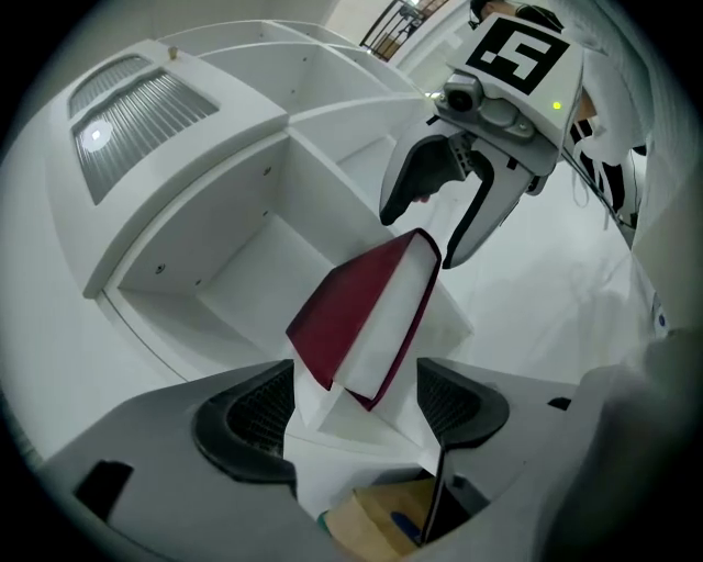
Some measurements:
How far is the book at (361, 319) from me, looking through this camera? Use a full sentence.
Seen from the camera, the book at (361, 319) lies at a depth of 115 millimeters.
Please tell me the depth of the point at (375, 347) as seen from the camera. Use a full sentence.
The point at (375, 347) lies at roughly 113 millimeters from the camera.
Please compute the straight-line distance between the point at (366, 403) and the point at (401, 424). Use a full sentence.
Between the point at (366, 403) and the point at (401, 424), the distance is 292 millimeters.
Checking: how far is the point at (401, 424) from my camera right now? Use a full sentence.
Looking through the camera, the point at (401, 424) is about 281 millimeters away.
How far is the point at (244, 303) from me, looking through this camera? Use a full sentence.
The range from the camera to the point at (244, 303) is 310 millimeters.
